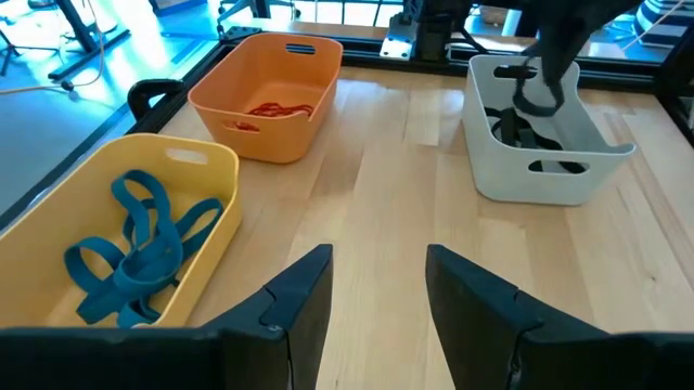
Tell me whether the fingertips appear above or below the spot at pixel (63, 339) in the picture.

Above.

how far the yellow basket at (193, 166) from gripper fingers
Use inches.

12.2 inches.

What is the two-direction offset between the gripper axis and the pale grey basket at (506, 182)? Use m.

0.155 metres to the right; 0.055 metres down.

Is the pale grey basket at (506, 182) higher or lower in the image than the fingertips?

Higher.

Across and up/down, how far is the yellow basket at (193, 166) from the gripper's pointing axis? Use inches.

6.8 inches to the left; 1.5 inches down.

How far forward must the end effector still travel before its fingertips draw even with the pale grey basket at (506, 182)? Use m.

0.259 metres.

